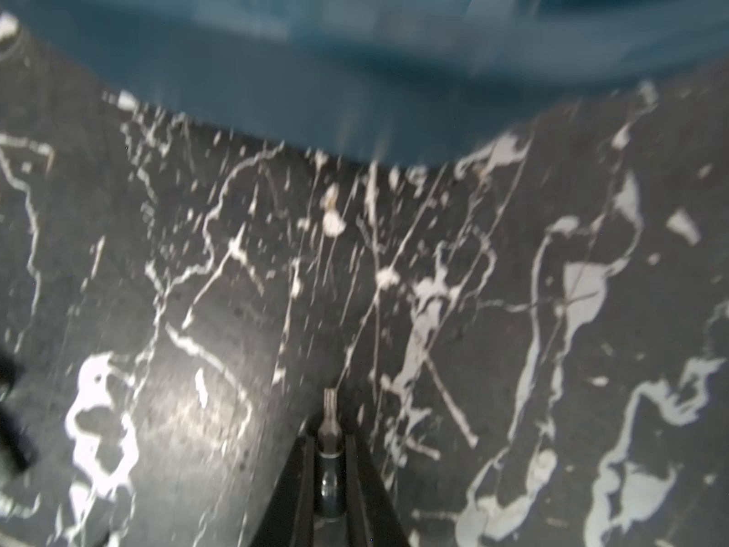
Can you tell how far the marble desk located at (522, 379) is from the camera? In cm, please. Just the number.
10.3
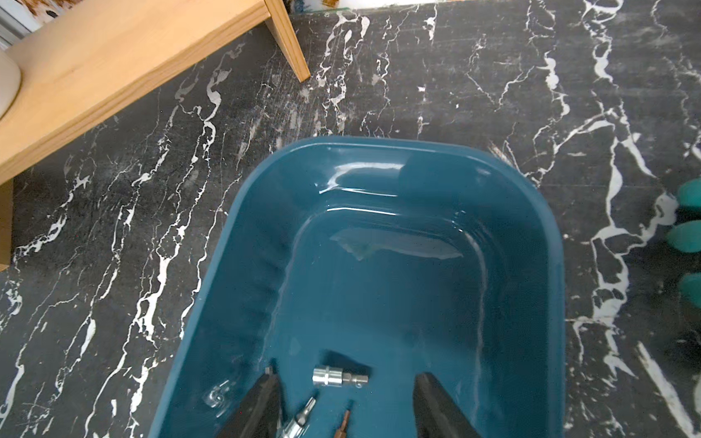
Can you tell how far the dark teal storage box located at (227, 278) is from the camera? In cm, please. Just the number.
16.0
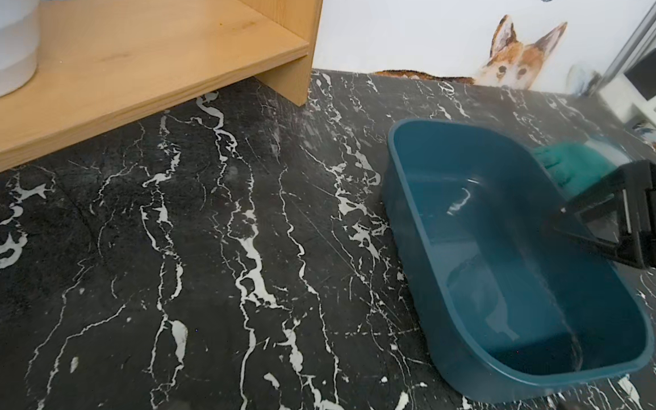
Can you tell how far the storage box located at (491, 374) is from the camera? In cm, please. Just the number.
21.5
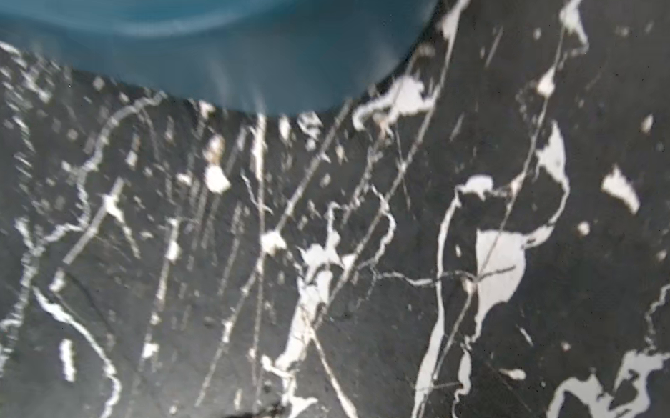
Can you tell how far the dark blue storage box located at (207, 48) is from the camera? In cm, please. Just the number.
8.0
